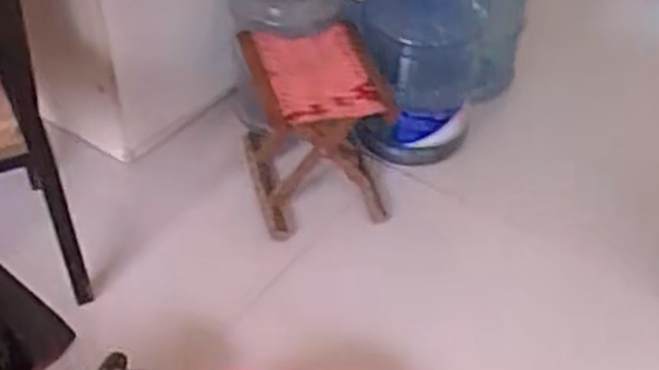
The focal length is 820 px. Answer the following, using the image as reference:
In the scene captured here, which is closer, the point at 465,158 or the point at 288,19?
the point at 288,19

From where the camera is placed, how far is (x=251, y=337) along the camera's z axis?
159.7 cm

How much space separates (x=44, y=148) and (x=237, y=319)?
1.582 feet

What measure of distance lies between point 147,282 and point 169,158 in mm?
277

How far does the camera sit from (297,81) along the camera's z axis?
1587 mm

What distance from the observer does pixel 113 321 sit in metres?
1.626

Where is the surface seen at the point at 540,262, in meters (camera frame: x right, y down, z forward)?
(0.446, 0.164, 1.700)

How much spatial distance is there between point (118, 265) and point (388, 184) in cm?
56.3

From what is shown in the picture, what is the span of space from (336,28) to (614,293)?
77.3cm

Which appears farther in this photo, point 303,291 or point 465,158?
point 465,158

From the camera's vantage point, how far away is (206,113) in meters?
1.788

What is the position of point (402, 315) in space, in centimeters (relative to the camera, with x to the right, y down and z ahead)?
(14.4, 25.7, 161.8)

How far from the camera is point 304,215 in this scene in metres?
1.711

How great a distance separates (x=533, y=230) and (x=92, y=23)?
100.9cm

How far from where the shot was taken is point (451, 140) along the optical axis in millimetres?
1687

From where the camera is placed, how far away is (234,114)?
1.790 m

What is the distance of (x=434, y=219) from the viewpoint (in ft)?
5.705

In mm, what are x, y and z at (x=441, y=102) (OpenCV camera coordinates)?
(239, -177, 1724)

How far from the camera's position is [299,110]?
147.7 centimetres

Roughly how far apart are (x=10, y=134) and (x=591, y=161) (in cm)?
120.5

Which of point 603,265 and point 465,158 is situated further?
point 465,158
